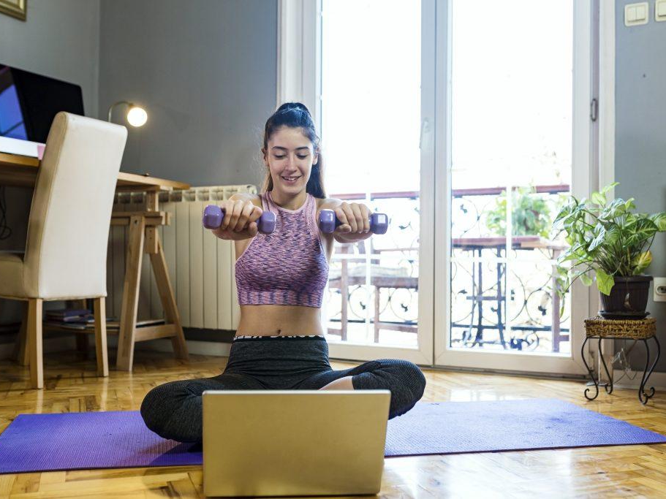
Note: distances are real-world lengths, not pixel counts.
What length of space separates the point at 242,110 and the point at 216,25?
1.49 ft

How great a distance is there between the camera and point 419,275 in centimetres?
289

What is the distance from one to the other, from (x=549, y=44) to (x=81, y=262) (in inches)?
79.9

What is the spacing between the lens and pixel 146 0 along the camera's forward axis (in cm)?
345

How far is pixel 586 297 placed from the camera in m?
2.64

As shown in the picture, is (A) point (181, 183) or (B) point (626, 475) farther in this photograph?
(A) point (181, 183)

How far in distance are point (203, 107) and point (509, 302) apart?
171cm

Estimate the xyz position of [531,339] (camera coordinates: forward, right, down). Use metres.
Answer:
(2.86, 0.84, 0.38)

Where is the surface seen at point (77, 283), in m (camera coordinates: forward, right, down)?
(2.43, -0.92, 0.12)

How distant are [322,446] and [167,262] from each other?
2165 millimetres

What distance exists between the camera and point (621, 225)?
2.32m

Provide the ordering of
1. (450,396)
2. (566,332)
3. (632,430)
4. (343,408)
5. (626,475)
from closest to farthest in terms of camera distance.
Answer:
(343,408) → (626,475) → (632,430) → (450,396) → (566,332)

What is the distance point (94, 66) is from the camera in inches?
141

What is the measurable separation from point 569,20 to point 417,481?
2.10 metres

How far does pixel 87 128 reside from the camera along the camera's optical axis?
234cm

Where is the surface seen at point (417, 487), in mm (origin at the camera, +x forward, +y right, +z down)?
(1303, 164, 460)

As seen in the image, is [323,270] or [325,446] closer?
[325,446]

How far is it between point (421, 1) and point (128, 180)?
146 cm

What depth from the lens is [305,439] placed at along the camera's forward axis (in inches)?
45.2

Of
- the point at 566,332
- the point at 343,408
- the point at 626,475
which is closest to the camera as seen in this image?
the point at 343,408

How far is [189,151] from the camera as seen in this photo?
3304 millimetres

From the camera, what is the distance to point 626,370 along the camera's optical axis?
2.48 metres
